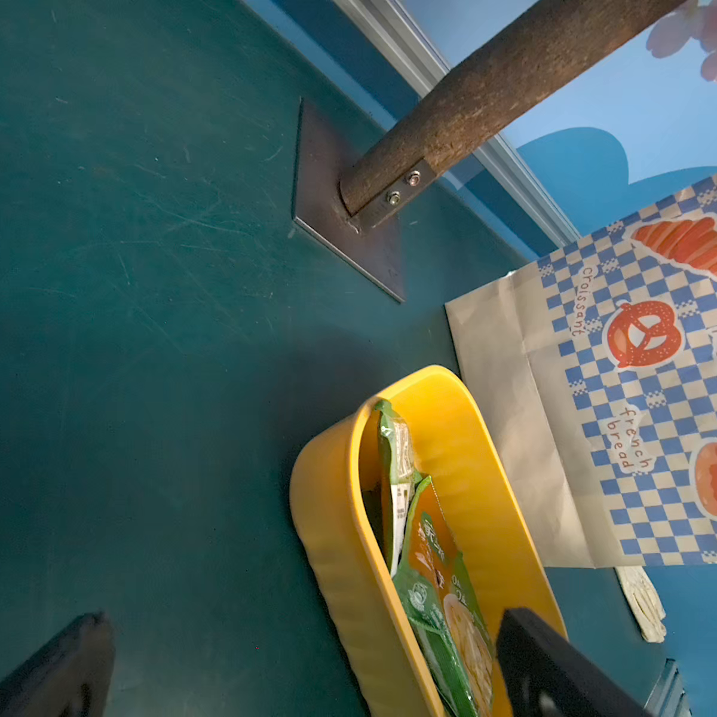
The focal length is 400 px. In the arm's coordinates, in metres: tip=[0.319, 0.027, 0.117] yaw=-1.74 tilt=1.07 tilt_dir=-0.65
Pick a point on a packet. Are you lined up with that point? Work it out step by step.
Packet: pixel (433, 584)
Spot straight below the gripper: (143, 594)
Gap right in the image ≈ 0.138 m
Gap up in the image ≈ 0.002 m
Image right, in the arm's axes = (cos(yaw), sin(yaw)) = (cos(-1.74), sin(-1.74)) = (-0.168, -0.986)
Image up, in the arm's axes = (-sin(yaw), cos(yaw)) = (0.986, -0.168)
Move = gap right * image right + gap up * image up = 0.138 * (-0.168, -0.986) + 0.002 * (0.986, -0.168) = (-0.021, -0.136) m
Goal = tip + move = (0.319, 0.027) + (-0.021, -0.136) = (0.298, -0.109) m
Distance to move = sqrt((-0.021)^2 + (-0.136)^2) = 0.138 m
Lined up (within 0.02 m)? 0.138 >= 0.02, so no
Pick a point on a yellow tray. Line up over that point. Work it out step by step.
Yellow tray: pixel (337, 464)
Spot straight below the gripper: (143, 594)
Gap right in the image ≈ 0.061 m
Gap up in the image ≈ 0.051 m
Image right, in the arm's axes = (cos(yaw), sin(yaw)) = (cos(-1.74), sin(-1.74)) = (-0.168, -0.986)
Image up, in the arm's axes = (-sin(yaw), cos(yaw)) = (0.986, -0.168)
Move = gap right * image right + gap up * image up = 0.061 * (-0.168, -0.986) + 0.051 * (0.986, -0.168) = (0.040, -0.069) m
Goal = tip + move = (0.319, 0.027) + (0.040, -0.069) = (0.359, -0.042) m
Distance to move = sqrt(0.040^2 + (-0.069)^2) = 0.080 m
Lined up before the move (within 0.02 m)? 0.080 >= 0.02, so no
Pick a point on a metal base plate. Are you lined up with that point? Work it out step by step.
Metal base plate: pixel (370, 250)
Spot straight below the gripper: (143, 594)
Gap right in the image ≈ 0.151 m
Gap up in the image ≈ 0.250 m
Image right, in the arm's axes = (cos(yaw), sin(yaw)) = (cos(-1.74), sin(-1.74)) = (-0.168, -0.986)
Image up, in the arm's axes = (-sin(yaw), cos(yaw)) = (0.986, -0.168)
Move = gap right * image right + gap up * image up = 0.151 * (-0.168, -0.986) + 0.250 * (0.986, -0.168) = (0.221, -0.191) m
Goal = tip + move = (0.319, 0.027) + (0.221, -0.191) = (0.540, -0.164) m
Distance to move = sqrt(0.221^2 + (-0.191)^2) = 0.292 m
Lined up (within 0.02 m)? 0.292 >= 0.02, so no
